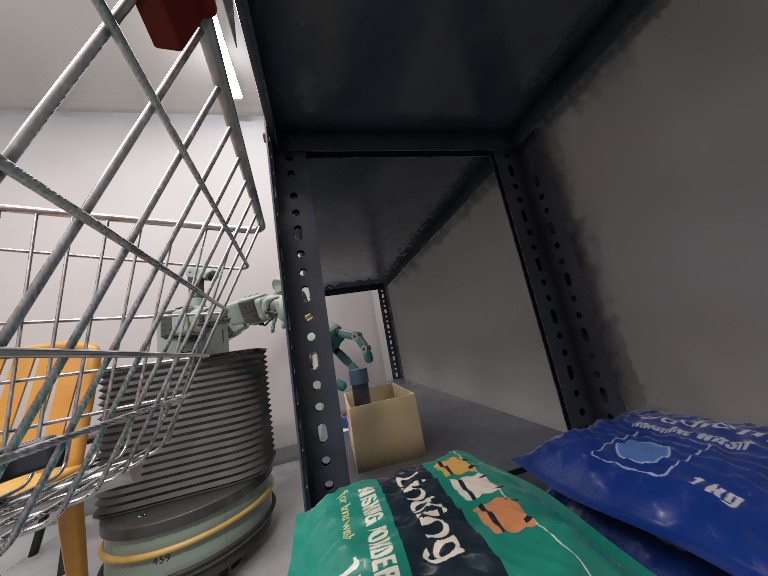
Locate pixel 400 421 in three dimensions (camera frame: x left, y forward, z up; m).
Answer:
(-0.030, 0.496, -0.241)

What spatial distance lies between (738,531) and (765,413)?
23.1 centimetres

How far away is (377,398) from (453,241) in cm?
49.9

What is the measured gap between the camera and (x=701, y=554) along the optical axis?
150 mm

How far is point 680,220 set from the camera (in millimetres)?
321

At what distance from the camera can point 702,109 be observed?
29.3cm

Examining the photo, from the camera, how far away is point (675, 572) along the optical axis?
7.02 inches

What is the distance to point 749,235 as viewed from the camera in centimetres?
27.2

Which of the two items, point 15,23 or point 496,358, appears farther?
point 15,23

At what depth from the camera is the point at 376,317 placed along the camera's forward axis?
6.982 ft

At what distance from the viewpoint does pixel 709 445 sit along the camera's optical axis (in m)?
0.209

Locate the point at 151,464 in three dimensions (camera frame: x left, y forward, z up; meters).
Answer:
(0.806, 0.951, -0.612)

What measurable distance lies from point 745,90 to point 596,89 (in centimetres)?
16.5

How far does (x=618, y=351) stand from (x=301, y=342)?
18.10 inches

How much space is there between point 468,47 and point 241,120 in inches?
101.62

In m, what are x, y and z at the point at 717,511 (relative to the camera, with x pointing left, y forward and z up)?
(-0.195, 0.160, -0.131)

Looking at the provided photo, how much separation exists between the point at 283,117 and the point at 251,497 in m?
1.230

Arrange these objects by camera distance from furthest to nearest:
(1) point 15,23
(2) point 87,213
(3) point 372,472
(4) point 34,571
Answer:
(1) point 15,23, (4) point 34,571, (3) point 372,472, (2) point 87,213

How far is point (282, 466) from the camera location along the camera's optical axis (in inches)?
68.92

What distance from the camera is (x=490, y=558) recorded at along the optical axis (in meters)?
0.145

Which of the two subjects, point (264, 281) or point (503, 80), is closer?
point (503, 80)

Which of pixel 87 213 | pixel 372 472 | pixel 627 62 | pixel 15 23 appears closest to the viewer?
pixel 87 213

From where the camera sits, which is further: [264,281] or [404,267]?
[264,281]
